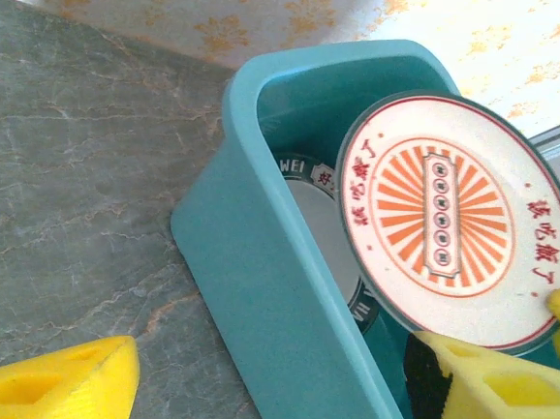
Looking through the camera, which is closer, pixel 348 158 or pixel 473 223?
pixel 348 158

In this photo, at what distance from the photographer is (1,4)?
31.5cm

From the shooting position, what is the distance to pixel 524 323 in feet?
0.782

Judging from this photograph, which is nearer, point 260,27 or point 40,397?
point 40,397

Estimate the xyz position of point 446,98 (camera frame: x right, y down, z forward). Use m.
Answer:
(0.119, -0.080, 0.277)

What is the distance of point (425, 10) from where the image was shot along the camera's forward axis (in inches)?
15.82

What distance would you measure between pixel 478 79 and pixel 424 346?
0.551m

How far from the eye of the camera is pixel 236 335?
11.65 inches

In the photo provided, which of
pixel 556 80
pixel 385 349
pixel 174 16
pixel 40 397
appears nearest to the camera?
pixel 40 397

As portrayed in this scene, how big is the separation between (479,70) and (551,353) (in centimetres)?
36.8

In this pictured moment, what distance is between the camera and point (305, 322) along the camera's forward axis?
21.0 centimetres

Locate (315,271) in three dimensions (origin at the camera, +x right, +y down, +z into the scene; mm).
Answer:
(16, 28, 174)

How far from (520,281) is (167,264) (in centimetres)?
26.4

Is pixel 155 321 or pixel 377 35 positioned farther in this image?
pixel 377 35

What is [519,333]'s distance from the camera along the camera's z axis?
23.5 cm

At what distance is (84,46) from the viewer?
1.131 feet

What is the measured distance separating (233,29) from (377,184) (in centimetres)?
25.4

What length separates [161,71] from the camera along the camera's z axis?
38.2 cm

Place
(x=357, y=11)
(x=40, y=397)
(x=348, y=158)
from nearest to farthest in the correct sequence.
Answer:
1. (x=40, y=397)
2. (x=348, y=158)
3. (x=357, y=11)

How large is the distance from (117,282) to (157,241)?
0.155 feet

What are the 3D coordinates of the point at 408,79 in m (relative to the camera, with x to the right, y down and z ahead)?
(0.104, -0.106, 0.313)

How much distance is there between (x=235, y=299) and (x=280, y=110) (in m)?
0.139

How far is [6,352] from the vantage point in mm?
245
